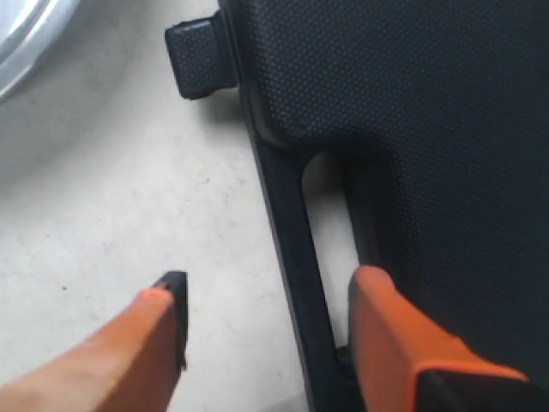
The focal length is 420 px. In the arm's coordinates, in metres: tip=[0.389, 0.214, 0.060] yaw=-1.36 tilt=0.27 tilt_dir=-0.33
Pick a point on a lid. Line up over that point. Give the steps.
Lid: pixel (31, 23)
Spot straight below the gripper: (246, 236)
Error right in the image ≈ -0.074 m
Error up in the image ≈ 0.080 m
Image right, in the arm's axes = (cos(yaw), sin(yaw)) = (cos(-1.36), sin(-1.36)) = (0.209, -0.978)
Image up, in the arm's axes = (-sin(yaw), cos(yaw)) = (0.978, 0.209)
Move = error right · image right + error up · image up = -0.074 · (0.209, -0.978) + 0.080 · (0.978, 0.209) = (0.063, 0.089) m
New position = tip + move = (0.389, 0.214) + (0.063, 0.089) = (0.452, 0.303) m
Length of the move = √(0.063² + 0.089²) = 0.109 m
Lined up before moving (within 0.02 m)? 0.109 ≥ 0.02, so no
